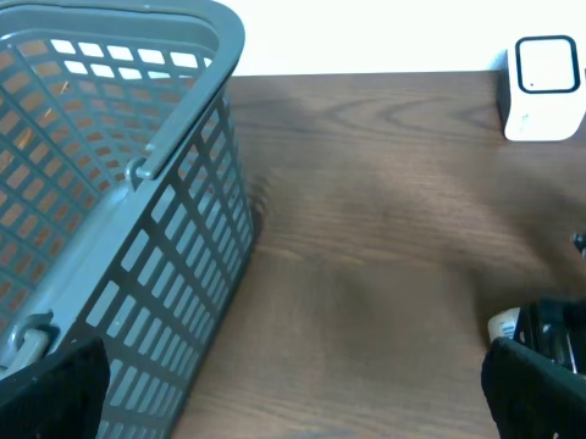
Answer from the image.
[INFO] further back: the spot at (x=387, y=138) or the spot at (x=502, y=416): The spot at (x=387, y=138).
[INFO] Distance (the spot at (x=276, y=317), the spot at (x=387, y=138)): 30.1 centimetres.
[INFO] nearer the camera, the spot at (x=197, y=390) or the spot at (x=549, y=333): The spot at (x=549, y=333).
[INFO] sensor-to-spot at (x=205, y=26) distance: 30.1 centimetres.
